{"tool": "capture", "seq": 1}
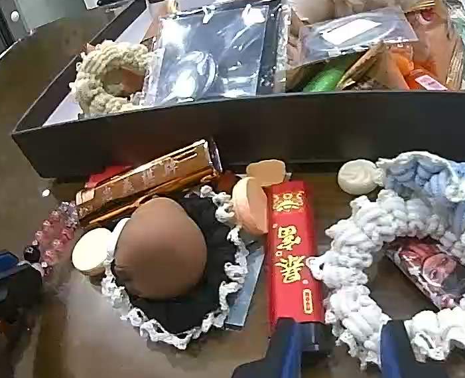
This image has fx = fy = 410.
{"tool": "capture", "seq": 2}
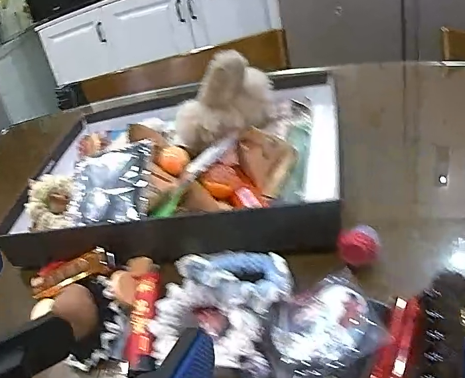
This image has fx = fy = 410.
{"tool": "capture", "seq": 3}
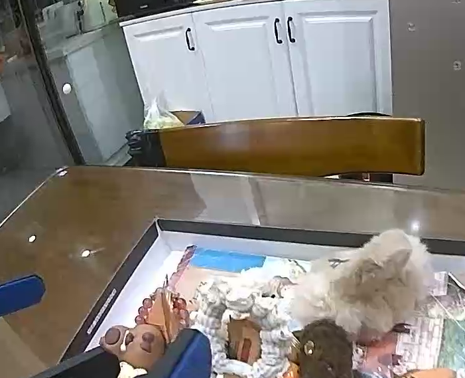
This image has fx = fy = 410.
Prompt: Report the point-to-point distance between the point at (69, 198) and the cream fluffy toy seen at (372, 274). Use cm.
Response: Around 48.7 cm.

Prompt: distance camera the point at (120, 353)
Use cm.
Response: Around 25.6 cm.

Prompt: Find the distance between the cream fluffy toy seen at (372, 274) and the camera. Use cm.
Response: Around 21.8 cm.

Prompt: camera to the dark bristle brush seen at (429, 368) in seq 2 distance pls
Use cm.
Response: Around 16.2 cm.

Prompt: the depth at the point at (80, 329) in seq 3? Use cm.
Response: Around 29.7 cm.

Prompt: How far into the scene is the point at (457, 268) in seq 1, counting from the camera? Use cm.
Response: Around 12.7 cm.

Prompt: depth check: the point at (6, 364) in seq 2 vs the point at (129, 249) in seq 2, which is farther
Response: The point at (129, 249) in seq 2.

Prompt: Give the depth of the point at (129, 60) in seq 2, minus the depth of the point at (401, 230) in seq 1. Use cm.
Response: 178.9 cm.

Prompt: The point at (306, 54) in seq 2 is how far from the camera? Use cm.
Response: Around 129.6 cm.

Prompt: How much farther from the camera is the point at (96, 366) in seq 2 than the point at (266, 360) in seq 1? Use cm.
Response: 15.5 cm.

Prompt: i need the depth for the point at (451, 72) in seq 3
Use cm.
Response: Around 98.9 cm.

